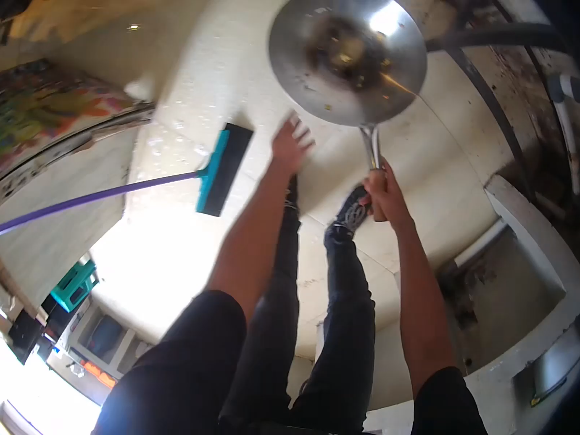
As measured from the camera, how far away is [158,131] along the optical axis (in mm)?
702

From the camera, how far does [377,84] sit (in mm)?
463

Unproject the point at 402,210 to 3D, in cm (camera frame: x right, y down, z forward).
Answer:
(23.1, -1.5, 41.6)

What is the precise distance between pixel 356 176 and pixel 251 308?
1.991 feet

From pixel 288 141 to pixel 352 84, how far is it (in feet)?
0.803

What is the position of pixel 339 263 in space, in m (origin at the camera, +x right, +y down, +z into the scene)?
(0.140, 0.128, 0.609)

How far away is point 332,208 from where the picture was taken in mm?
817

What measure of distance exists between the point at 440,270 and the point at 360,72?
0.936 metres

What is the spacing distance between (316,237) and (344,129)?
0.431 metres

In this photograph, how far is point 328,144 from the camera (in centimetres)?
69.9

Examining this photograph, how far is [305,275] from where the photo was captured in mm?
1032

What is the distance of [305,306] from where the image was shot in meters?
1.110

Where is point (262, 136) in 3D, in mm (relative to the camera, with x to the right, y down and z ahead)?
(-89, -266, 696)

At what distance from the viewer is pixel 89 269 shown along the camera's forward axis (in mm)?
1295

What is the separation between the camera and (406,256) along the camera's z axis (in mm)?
377

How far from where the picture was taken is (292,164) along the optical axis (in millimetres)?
431
